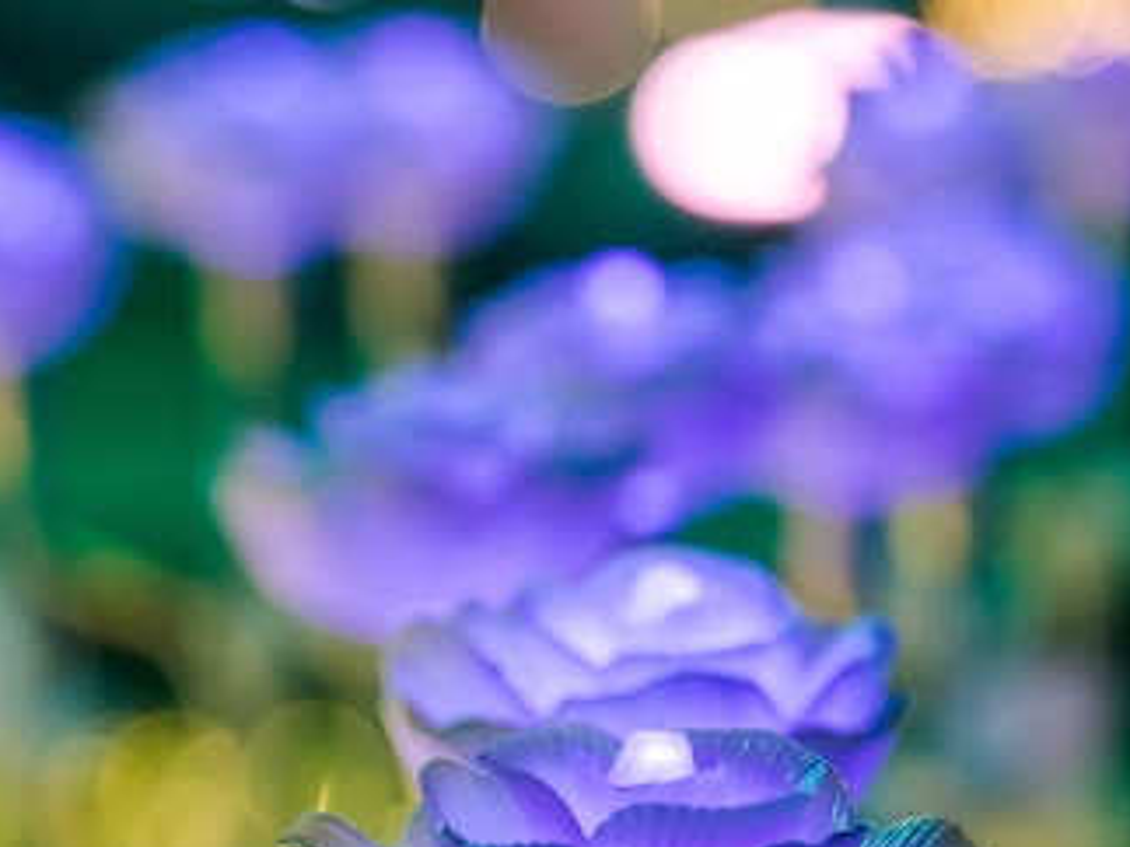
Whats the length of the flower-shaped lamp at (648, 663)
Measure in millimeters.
93 millimetres
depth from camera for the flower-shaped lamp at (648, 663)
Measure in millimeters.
756 millimetres
